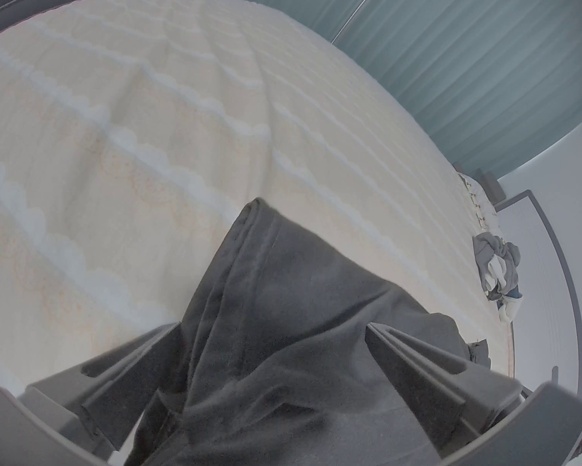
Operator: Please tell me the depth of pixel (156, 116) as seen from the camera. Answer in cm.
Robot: 11.4 cm
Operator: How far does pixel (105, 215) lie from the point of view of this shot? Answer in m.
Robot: 0.078 m
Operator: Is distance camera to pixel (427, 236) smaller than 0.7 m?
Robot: yes
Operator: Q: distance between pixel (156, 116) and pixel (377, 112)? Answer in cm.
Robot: 50.7 cm
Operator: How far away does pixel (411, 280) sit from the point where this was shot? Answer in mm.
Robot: 207 mm
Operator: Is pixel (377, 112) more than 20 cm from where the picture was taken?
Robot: yes
